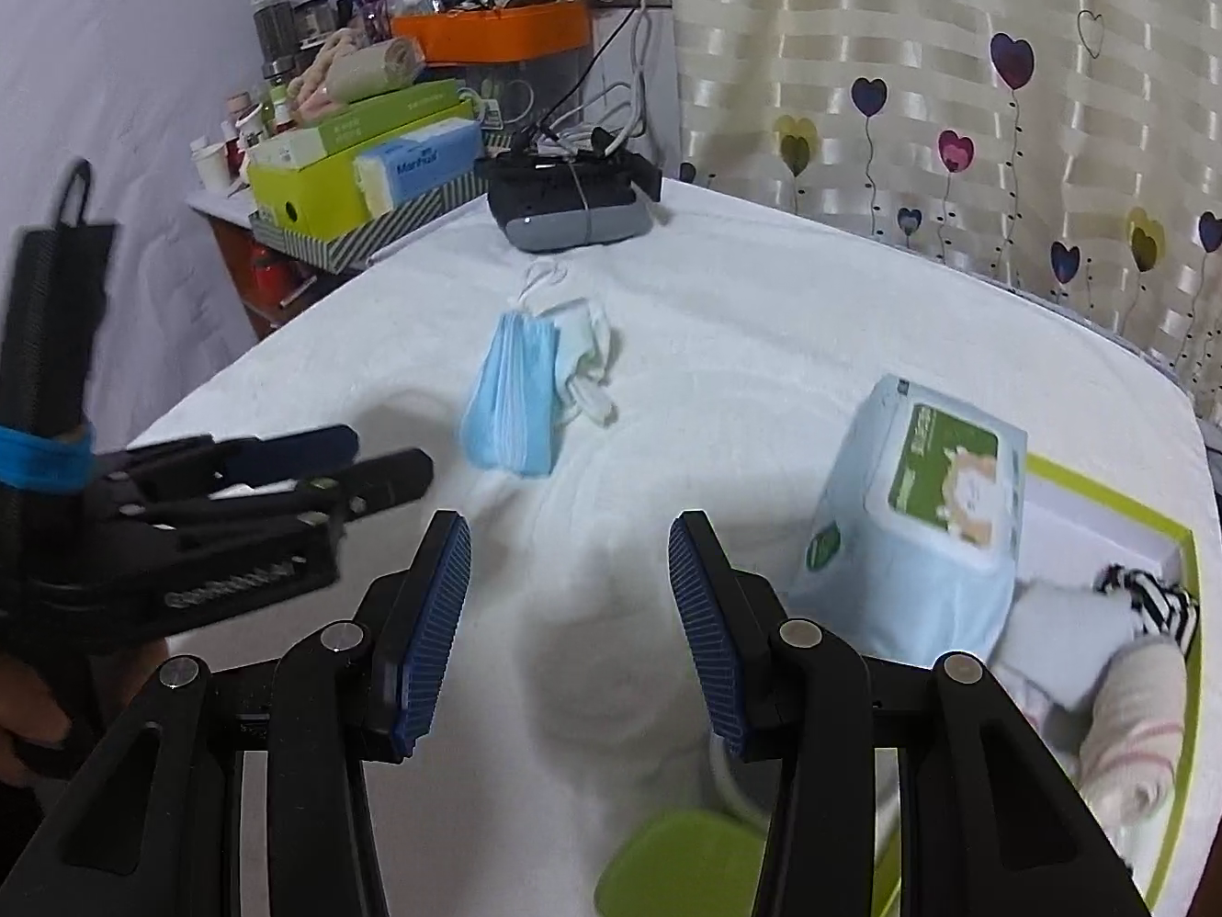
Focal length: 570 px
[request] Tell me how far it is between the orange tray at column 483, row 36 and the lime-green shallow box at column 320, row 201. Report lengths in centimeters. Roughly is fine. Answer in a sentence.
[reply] Going straight from the orange tray at column 483, row 36 to the lime-green shallow box at column 320, row 201 covers 33 centimetres.
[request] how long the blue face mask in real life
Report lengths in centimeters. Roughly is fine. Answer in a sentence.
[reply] Measured along its longest side, the blue face mask is about 9 centimetres.
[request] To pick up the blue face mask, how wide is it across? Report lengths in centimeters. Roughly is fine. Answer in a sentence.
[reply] The blue face mask has a width of 4 centimetres.
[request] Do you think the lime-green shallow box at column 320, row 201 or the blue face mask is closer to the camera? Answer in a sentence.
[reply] Of the lime-green shallow box at column 320, row 201 and the blue face mask, the shallower in depth is the blue face mask.
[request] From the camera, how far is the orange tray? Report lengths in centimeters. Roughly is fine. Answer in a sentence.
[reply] From where the picture was taken, the orange tray is about 66 centimetres away.
